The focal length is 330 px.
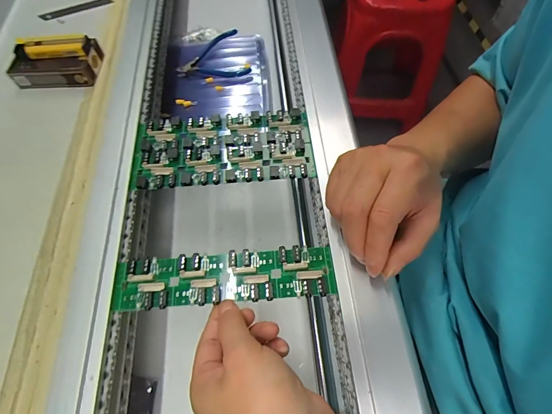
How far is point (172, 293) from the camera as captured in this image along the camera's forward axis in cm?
27.1

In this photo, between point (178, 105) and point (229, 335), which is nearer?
point (229, 335)

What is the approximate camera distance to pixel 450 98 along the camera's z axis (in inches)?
15.97

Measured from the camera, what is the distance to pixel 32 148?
17.03 inches

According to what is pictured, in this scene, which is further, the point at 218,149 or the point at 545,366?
the point at 218,149

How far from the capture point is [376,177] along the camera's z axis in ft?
0.77

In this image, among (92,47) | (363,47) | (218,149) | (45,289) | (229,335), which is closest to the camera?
(229,335)

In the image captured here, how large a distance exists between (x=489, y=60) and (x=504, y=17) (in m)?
1.62

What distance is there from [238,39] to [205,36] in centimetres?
8.0

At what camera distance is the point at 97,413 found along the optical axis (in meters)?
0.23

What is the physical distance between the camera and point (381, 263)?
0.23 metres

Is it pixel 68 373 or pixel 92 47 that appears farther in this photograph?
pixel 92 47

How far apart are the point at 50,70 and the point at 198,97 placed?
0.598 feet

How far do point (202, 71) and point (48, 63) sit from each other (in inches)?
8.09

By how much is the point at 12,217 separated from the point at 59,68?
0.25 meters

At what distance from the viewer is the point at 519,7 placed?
1416 millimetres

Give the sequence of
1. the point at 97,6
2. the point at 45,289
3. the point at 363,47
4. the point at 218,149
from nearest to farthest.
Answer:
the point at 45,289, the point at 218,149, the point at 97,6, the point at 363,47

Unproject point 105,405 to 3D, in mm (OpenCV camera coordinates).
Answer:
(-125, 146, 238)

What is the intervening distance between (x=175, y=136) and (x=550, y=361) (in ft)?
1.21

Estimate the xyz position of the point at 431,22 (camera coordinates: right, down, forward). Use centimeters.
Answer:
(45.5, -53.8, 95.0)

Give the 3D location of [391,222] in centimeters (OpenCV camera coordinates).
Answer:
(7.9, 1.0, 22.2)

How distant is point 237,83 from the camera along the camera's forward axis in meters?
0.50

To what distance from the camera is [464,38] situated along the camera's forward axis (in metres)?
1.72
